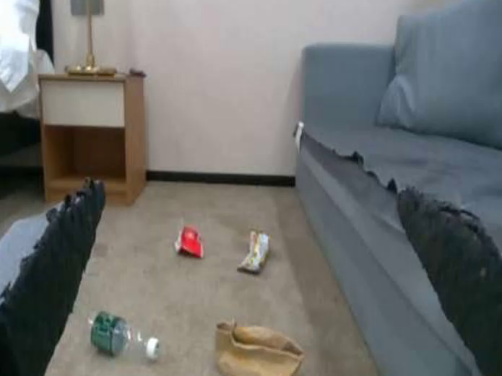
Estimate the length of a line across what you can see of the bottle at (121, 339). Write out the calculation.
Real size: about 16.1 cm
Edge pixels: (90, 323), (156, 357)
Apparent size = sqrt((156 - 90)^2 + (357 - 323)^2) = 74 px
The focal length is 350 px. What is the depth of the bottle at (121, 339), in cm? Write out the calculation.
Distance from the camera = focal length * real size / apparent size = 350 * 16.1 / 74 = 76.1 cm
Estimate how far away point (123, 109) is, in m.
1.549
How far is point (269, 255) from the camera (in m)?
1.262
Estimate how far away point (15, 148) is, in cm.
156.0
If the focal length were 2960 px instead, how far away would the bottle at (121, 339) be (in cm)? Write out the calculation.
Distance from the camera = focal length * real size / apparent size = 2960 * 16.1 / 74 = 644.0 cm
